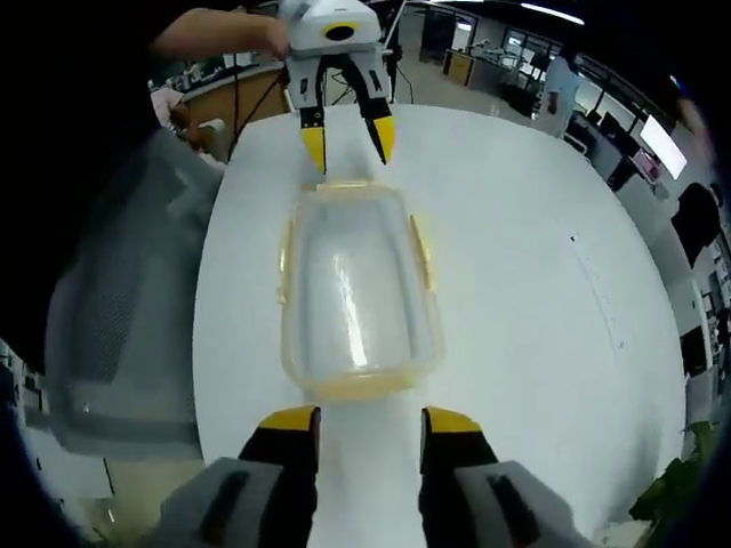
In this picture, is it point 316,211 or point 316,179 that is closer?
point 316,211

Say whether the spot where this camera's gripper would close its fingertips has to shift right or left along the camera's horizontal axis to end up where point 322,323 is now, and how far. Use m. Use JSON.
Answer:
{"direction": "left", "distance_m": 0.055}

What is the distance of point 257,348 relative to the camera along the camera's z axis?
21.8 cm

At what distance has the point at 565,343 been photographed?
230 millimetres

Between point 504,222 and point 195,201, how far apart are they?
492mm

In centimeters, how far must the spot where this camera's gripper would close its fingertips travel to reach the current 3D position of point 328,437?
10.6

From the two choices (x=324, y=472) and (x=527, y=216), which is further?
(x=527, y=216)

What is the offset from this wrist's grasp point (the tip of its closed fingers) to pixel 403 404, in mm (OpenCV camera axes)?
(22, 48, 74)

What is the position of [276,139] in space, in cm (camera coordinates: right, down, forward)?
(-18.2, -30.9, 38.8)

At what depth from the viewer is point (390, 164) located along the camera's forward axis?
0.35 m

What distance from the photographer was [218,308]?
0.23m

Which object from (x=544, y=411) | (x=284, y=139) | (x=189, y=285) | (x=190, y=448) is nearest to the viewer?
(x=190, y=448)

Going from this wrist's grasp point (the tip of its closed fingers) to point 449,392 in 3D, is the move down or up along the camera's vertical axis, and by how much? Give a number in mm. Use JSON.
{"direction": "down", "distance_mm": 40}

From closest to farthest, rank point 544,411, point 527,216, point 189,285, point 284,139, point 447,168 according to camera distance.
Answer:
point 544,411 → point 189,285 → point 527,216 → point 447,168 → point 284,139

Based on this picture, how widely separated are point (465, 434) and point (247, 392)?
7.92 inches

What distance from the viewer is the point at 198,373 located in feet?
0.66

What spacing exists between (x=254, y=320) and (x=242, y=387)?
0.235 ft

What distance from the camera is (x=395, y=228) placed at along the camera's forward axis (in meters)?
0.29

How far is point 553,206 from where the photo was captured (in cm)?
34.9

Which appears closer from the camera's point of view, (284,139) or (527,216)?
(527,216)

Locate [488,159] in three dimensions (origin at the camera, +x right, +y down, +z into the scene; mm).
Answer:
(247, -273, 391)

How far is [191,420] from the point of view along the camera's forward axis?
0.19 meters

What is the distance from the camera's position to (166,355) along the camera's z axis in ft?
0.66

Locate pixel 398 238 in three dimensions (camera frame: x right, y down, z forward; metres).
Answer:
(0.037, -0.066, 0.282)

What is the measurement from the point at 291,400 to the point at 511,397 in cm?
22.2

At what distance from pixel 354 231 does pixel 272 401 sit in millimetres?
210

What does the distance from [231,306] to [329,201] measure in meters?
0.18
